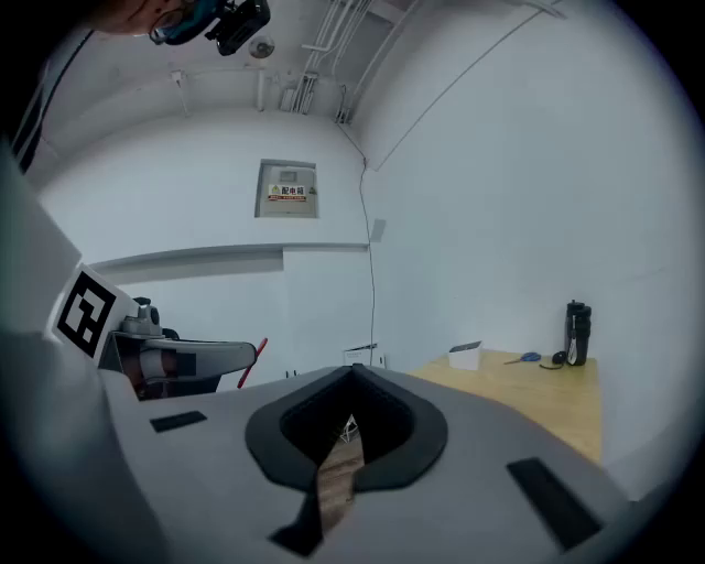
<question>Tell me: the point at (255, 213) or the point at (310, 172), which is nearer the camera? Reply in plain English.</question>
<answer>The point at (255, 213) is nearer the lens.</answer>
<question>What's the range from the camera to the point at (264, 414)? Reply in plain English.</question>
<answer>It's roughly 4.7 centimeters from the lens.</answer>
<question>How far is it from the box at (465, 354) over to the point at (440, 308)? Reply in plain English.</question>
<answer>About 39.4 centimeters apart.</answer>
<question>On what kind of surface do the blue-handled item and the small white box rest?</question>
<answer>They rest on a table with a light, wood-coloured top.</answer>
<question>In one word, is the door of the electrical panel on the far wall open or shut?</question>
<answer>Shut</answer>
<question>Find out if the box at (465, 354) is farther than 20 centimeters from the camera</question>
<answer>yes</answer>
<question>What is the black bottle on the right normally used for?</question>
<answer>Holding drinks</answer>
